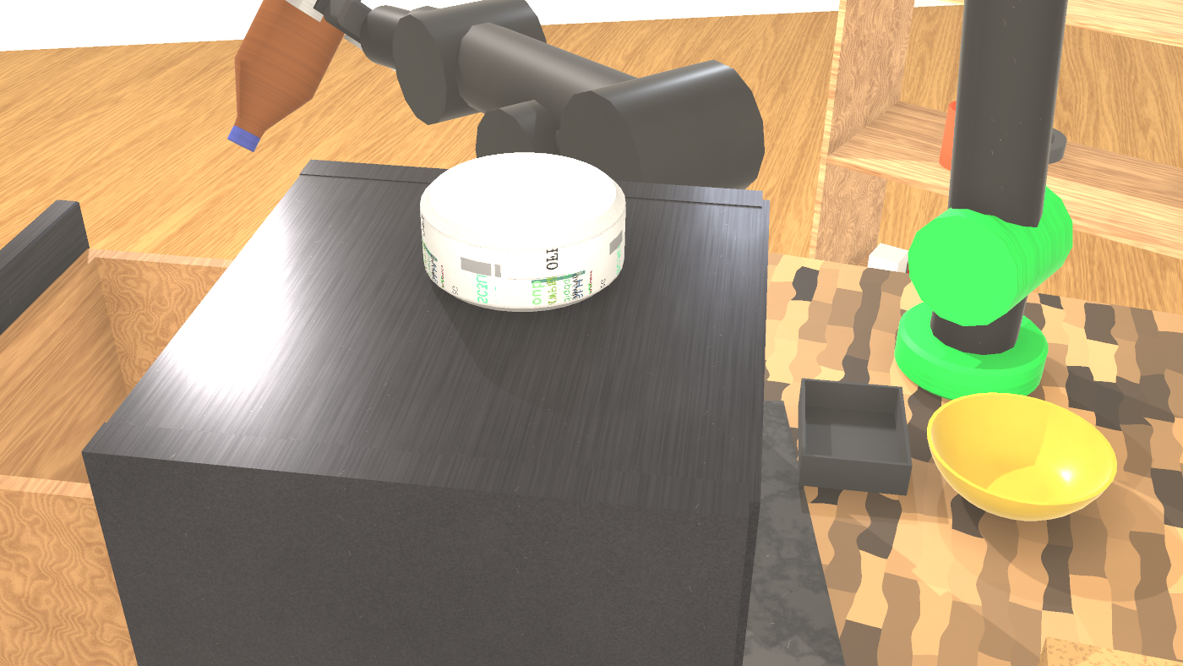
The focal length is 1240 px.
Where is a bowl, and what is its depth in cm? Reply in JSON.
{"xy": [1020, 455], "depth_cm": 95.1}
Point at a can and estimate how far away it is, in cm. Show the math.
Pixel: (523, 231)
Edge pixels: (422, 232), (624, 232)
Size in pixels = 624 − 422 = 202 px
True size ≈ 8.2 cm
Distance = focal length × true size ÷ size in pixels = 1240 × 8.2 ÷ 202 = 50.3 cm
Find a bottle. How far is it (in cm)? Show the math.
Pixel: (279, 68)
Edge pixels: (234, 57), (313, 96)
Size in pixels = √((313 − 234)² + (96 − 57)²) = 88 px
True size ≈ 8.6 cm
Distance = focal length × true size ÷ size in pixels = 1240 × 8.6 ÷ 88 = 121.2 cm
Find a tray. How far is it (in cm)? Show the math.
Pixel: (853, 437)
Edge pixels: (799, 432), (908, 441)
Size in pixels = √((908 − 799)² + (441 − 432)²) = 109 px
True size ≈ 8.4 cm
Distance = focal length × true size ÷ size in pixels = 1240 × 8.4 ÷ 109 = 95.6 cm
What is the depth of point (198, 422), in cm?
43.3
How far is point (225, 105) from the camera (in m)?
3.44
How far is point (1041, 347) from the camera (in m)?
1.03
